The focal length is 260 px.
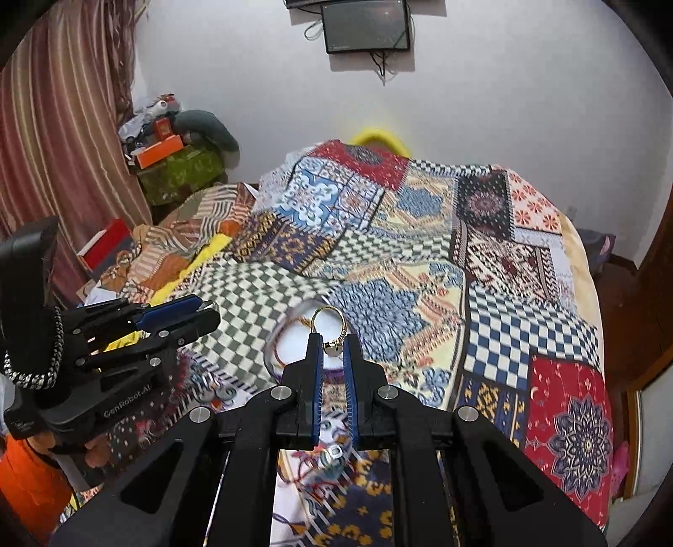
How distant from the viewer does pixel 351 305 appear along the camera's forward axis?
315 millimetres

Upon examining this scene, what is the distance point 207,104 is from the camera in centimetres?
128.6

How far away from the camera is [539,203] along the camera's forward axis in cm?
45.1

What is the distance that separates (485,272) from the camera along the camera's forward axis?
0.338m

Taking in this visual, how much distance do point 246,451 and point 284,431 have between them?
0.60 inches

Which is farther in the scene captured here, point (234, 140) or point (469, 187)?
point (234, 140)

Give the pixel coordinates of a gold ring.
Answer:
(329, 324)

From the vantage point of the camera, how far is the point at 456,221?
17.79 inches

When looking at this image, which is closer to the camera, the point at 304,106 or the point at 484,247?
the point at 484,247

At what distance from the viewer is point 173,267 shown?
2.295 feet

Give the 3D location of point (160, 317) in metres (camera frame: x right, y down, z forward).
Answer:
(-0.123, 0.029, 0.160)

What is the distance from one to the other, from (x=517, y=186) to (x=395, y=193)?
32.9 cm

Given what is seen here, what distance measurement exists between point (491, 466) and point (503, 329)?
240 millimetres

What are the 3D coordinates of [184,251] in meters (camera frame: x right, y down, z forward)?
(-0.501, -0.092, 0.806)

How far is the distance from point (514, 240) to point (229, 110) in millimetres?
1632

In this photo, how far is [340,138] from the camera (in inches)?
49.88

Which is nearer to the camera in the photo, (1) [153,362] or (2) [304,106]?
(1) [153,362]

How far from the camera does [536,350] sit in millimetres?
215
